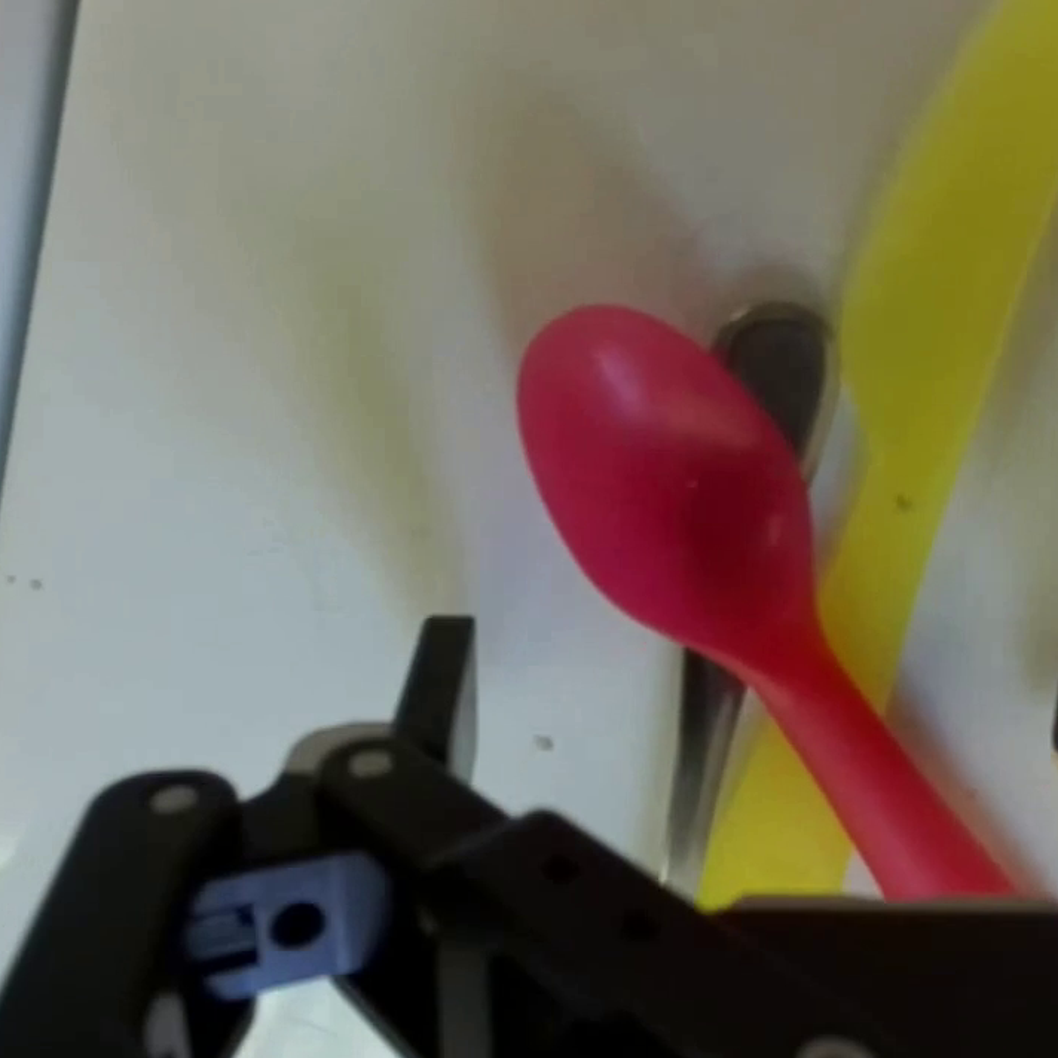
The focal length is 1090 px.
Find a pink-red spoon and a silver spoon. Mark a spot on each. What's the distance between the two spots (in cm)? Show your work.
Pink-red spoon: at (670, 462), depth ≈ 14.7 cm
Silver spoon: at (782, 366), depth ≈ 15.4 cm
Gap across the image ≈ 2.2 cm
Depth gap = 15.4 - 14.7 = 0.7 cm
Distance = √(gap across the image² + depth gap²) = √(2.2² + 0.7²) = 2.3 cm
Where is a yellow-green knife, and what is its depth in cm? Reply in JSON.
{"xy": [936, 299], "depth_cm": 15.3}
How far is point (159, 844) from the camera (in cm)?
10.0
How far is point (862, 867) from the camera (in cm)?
16.8
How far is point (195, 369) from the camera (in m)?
0.154
